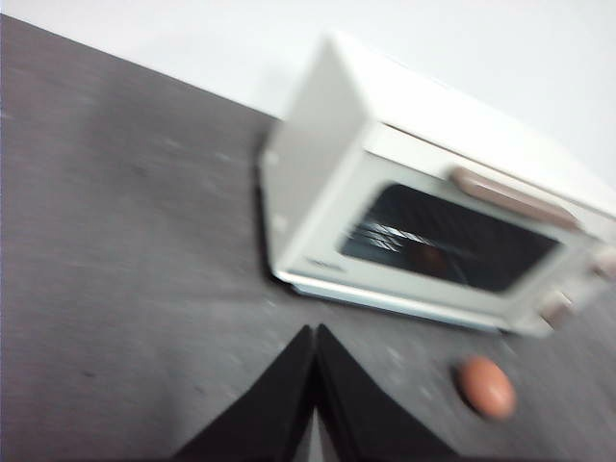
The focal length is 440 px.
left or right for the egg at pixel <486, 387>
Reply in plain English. Horizontally, the egg at pixel <486, 387> is offset from the gripper to the right.
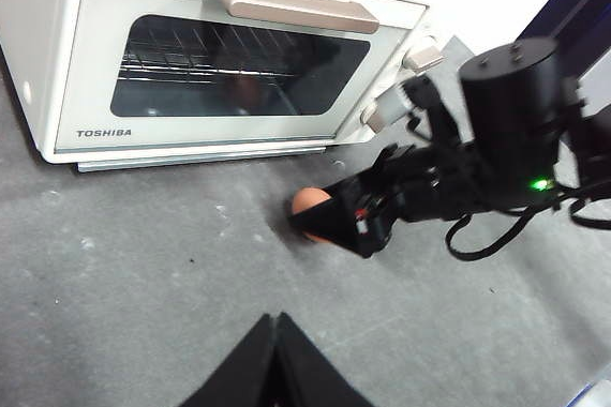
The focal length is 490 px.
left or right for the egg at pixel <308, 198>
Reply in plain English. Horizontally, the egg at pixel <308, 198> is offset from the gripper to the right.
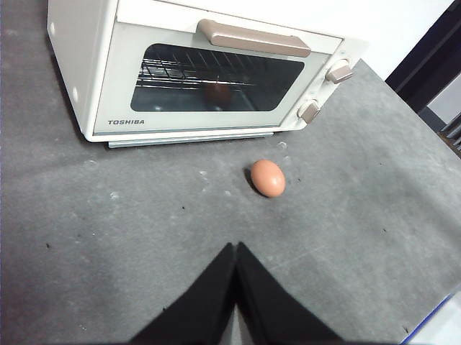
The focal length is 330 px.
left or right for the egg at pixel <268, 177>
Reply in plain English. Horizontally, the egg at pixel <268, 177> is offset from the gripper to the right.
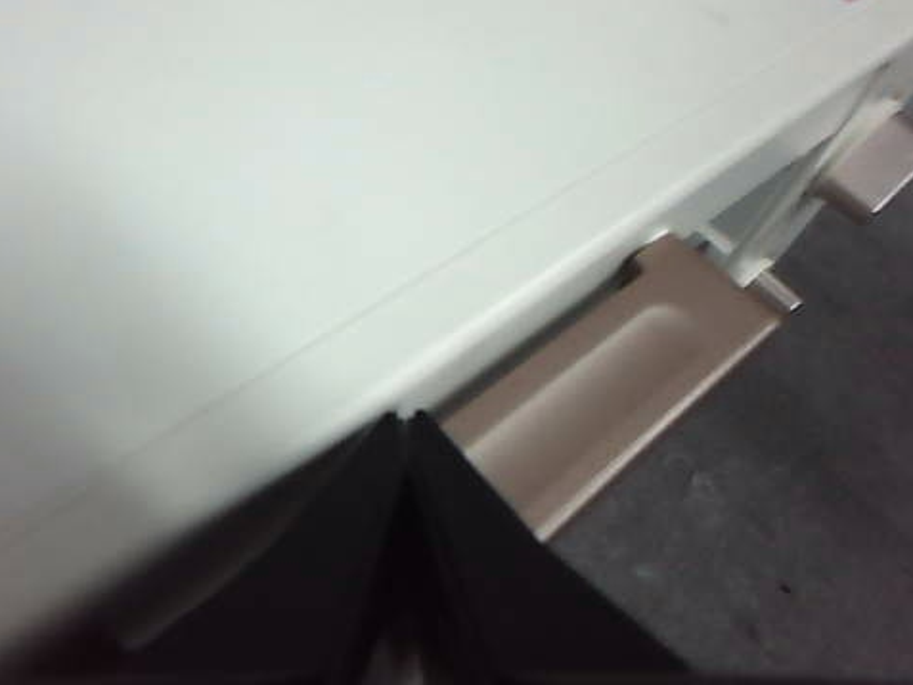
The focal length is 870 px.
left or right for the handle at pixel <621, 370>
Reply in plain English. Horizontally, the handle at pixel <621, 370> is offset from the gripper to the right.
